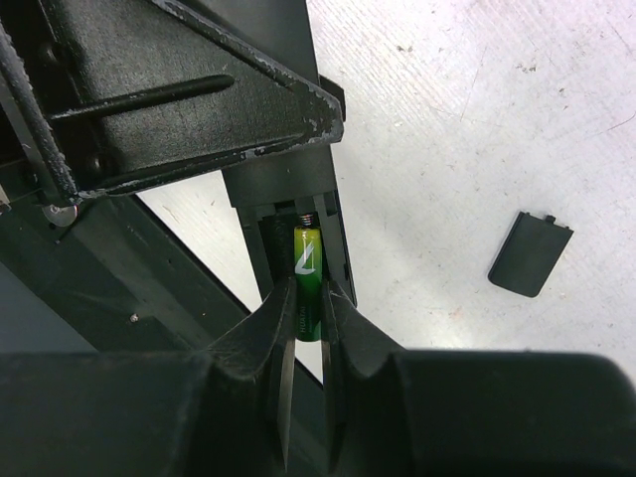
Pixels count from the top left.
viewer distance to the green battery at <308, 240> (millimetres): 141
